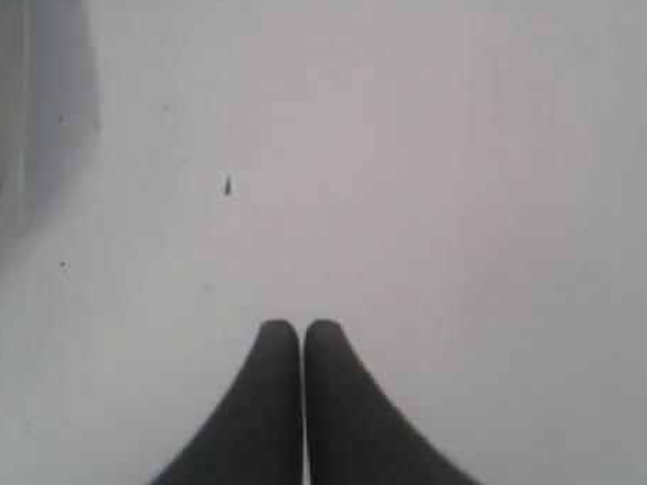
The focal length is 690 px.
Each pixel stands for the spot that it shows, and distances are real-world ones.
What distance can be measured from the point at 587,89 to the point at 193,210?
4.64 inches

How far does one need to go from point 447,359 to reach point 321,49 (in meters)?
0.100

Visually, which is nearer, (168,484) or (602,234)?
(168,484)

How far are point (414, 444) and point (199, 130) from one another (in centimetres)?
13.7

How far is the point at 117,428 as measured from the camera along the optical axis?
215mm

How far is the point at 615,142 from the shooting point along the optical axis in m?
0.204

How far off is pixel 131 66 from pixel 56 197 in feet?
0.145

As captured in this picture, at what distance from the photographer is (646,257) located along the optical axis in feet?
0.694

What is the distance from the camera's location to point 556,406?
0.727ft

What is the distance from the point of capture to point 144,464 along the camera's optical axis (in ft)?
0.716

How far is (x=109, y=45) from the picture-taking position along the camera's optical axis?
0.625ft

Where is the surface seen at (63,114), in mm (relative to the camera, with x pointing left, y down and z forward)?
(74, -37, 193)

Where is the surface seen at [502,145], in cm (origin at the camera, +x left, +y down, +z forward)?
(-5.2, -2.8, 20.3)

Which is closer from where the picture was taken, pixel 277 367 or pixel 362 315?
pixel 277 367

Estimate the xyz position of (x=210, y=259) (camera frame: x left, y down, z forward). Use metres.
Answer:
(0.034, 0.005, 0.205)

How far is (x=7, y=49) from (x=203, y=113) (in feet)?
0.187

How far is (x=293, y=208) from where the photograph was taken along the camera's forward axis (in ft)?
0.667

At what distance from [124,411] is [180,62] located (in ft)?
0.352

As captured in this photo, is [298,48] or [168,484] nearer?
[168,484]

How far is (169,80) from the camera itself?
7.62 inches

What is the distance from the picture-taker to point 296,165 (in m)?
0.201
